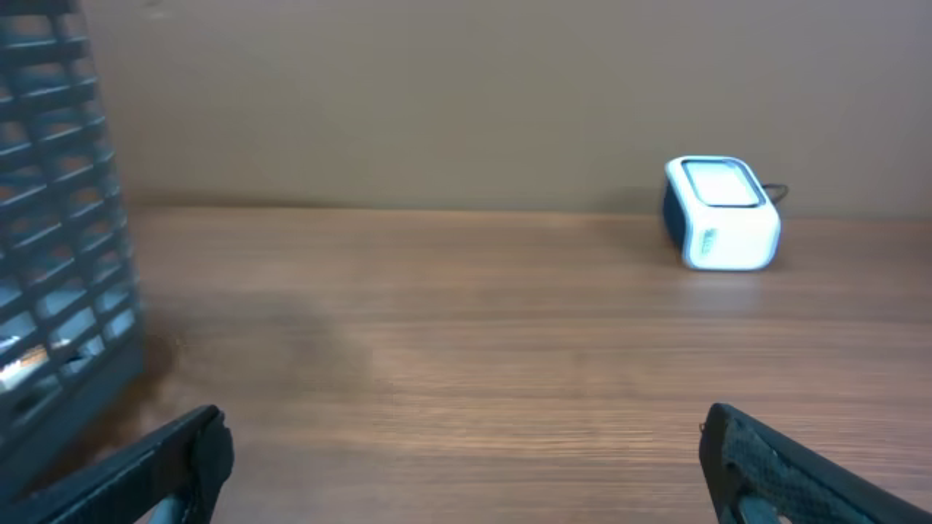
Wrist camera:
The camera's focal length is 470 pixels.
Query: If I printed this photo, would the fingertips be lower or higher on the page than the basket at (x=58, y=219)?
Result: lower
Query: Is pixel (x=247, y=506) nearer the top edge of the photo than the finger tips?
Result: no
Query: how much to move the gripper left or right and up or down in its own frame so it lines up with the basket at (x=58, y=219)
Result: left by 22.8 centimeters and down by 2.1 centimeters
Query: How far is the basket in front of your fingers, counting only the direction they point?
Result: about 17.5 centimeters
